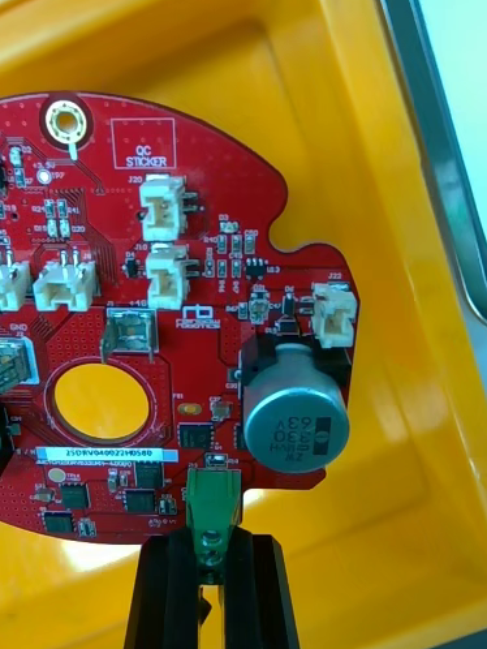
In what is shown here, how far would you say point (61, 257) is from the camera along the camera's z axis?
9.5cm

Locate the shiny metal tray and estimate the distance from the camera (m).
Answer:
[436,153], 0.217 m

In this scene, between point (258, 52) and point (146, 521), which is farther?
point (258, 52)

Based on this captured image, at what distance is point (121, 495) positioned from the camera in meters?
0.119

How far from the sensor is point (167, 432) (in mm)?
113

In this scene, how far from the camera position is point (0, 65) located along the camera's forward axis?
0.150 metres

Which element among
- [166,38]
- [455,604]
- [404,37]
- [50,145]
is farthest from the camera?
[455,604]

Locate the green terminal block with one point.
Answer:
(210,501)

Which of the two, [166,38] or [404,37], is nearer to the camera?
[166,38]

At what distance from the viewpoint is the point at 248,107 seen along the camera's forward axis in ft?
0.724

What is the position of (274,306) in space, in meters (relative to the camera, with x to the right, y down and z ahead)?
(0.006, -0.004, 0.101)

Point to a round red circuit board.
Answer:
(134, 296)

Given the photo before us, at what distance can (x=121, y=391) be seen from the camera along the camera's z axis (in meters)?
0.255

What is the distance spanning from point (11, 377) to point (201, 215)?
0.166 feet

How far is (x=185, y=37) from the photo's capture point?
0.186 meters

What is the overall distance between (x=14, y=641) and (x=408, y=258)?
0.305 m

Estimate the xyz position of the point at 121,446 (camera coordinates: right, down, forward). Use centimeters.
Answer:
(-2.7, 2.7, 11.4)

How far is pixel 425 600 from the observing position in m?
0.253

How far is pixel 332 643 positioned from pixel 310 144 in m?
0.235

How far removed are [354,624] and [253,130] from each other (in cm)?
24.0
